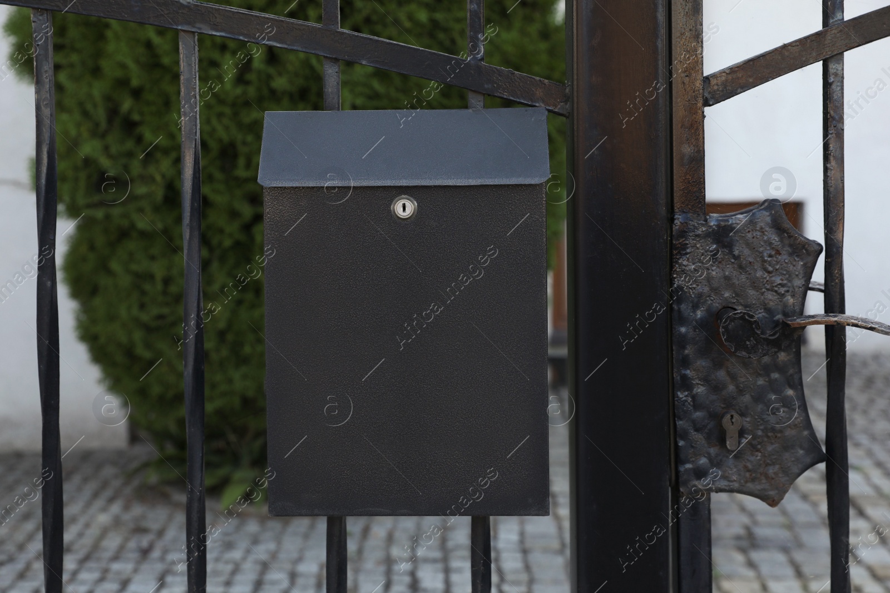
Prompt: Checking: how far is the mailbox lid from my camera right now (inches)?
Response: 41.7in

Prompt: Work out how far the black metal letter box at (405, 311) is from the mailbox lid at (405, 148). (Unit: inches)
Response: 5.6in

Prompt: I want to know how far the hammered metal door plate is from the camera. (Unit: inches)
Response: 43.1in

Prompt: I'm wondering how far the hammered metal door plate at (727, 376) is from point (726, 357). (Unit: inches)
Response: 0.7in

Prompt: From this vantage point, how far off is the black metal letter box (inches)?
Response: 41.5in

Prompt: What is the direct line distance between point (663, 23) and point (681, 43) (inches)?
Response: 1.0in

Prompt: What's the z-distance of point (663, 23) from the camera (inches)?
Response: 42.7in

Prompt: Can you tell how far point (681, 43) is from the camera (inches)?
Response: 42.9in

